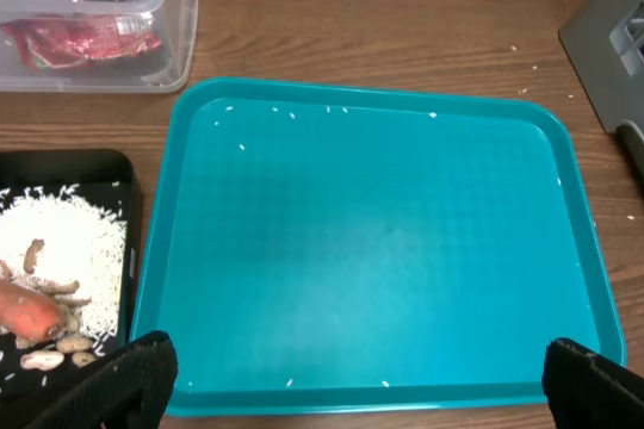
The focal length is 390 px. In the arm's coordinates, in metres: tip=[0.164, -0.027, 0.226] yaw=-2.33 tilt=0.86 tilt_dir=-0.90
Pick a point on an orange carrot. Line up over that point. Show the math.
Orange carrot: at (24, 310)
Going straight down, the gripper lands at: (312, 369)
Offset right in the picture ~ -0.203 m
Offset up in the picture ~ 0.035 m
Picture right, in the arm's axes = (cos(yaw), sin(yaw)) = (cos(-2.33), sin(-2.33)) = (-0.688, -0.725)
Picture up, in the arm's axes = (-sin(yaw), cos(yaw)) = (0.725, -0.688)
Move = offset right * picture right + offset up * picture up = -0.203 * (-0.688, -0.725) + 0.035 * (0.725, -0.688) = (0.165, 0.123) m
New position = tip + move = (0.164, -0.027) + (0.165, 0.123) = (0.329, 0.096) m
Length of the move = sqrt(0.165**2 + 0.123**2) = 0.206 m
Already lined up (within 0.02 m)? 0.206 >= 0.02, so no
